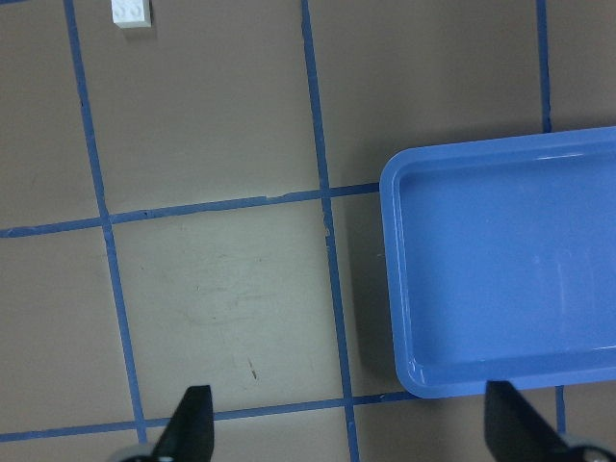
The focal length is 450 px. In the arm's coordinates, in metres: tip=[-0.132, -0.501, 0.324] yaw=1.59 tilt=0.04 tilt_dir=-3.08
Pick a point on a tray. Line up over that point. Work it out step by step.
Tray: pixel (510, 269)
Where the gripper would land: (324, 262)
Gap right in the picture ≈ 0.203 m
Gap up in the picture ≈ -0.012 m
Picture right, in the arm's axes = (cos(yaw), sin(yaw)) = (cos(1.59), sin(1.59)) = (-0.019, 1.000)
Picture up, in the arm's axes = (-sin(yaw), cos(yaw)) = (-1.000, -0.019)
Move = gap right × picture right + gap up × picture up = 0.203 × (-0.019, 1.000) + (-0.012) × (-1.000, -0.019) = (0.008, 0.203) m
New position = tip + move = (-0.132, -0.501) + (0.008, 0.203) = (-0.124, -0.298) m
Distance to move = √(0.008² + 0.203²) = 0.203 m
Lined up before moving (within 0.02 m)? 0.203 ≥ 0.02, so no
